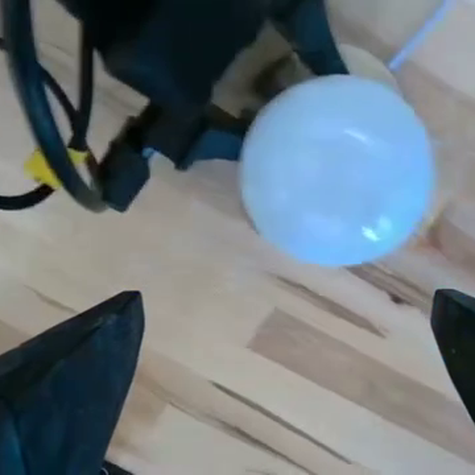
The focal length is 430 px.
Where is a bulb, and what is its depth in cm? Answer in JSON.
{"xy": [337, 152], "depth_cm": 12.1}
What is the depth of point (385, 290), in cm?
29.7
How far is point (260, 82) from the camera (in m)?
0.255
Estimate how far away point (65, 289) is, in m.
0.329
